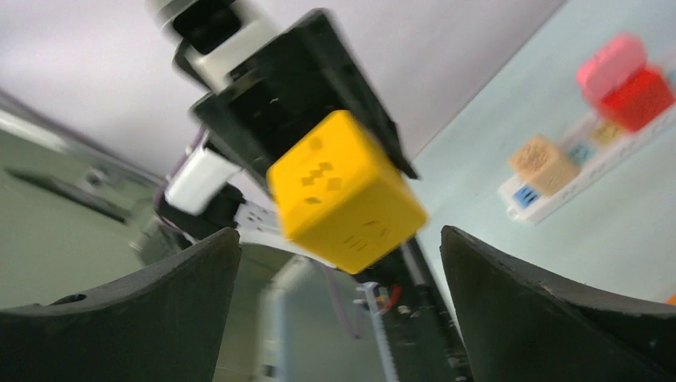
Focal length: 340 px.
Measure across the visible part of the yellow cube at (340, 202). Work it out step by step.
True size ~ 7.9 cm
Endpoints: (296, 144), (381, 256)
Size in pixels = sqrt((381 - 296)**2 + (256 - 144)**2) = 141 px
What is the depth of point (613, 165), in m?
0.45
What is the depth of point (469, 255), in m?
0.12
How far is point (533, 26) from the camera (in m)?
0.76
